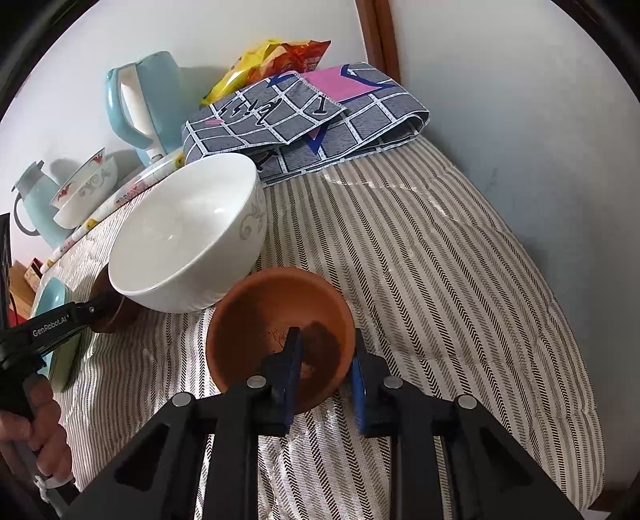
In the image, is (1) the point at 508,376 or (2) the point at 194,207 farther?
(2) the point at 194,207

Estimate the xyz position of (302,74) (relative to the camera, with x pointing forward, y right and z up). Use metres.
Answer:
(0.236, -0.029, 0.251)

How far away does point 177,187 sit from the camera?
16.7 centimetres

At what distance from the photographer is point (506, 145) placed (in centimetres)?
21.9

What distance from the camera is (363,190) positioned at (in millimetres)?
193

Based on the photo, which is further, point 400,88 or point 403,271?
point 400,88

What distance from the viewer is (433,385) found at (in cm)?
10.6

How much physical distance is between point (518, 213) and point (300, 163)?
0.940 feet

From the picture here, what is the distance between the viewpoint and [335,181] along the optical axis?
0.21m

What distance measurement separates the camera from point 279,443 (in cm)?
10.3

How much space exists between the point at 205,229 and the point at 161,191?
0.181 feet

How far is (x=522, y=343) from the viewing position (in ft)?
0.34

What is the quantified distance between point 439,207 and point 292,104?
7.98 inches

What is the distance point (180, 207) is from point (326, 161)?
13.9 cm

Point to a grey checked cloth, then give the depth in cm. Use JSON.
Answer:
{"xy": [303, 119], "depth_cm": 22.4}

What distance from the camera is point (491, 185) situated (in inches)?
11.36

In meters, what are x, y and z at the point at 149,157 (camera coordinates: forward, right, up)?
(0.298, -0.292, 0.191)

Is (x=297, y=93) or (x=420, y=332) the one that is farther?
(x=297, y=93)

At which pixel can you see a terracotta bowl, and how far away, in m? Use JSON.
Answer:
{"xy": [276, 324], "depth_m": 0.127}
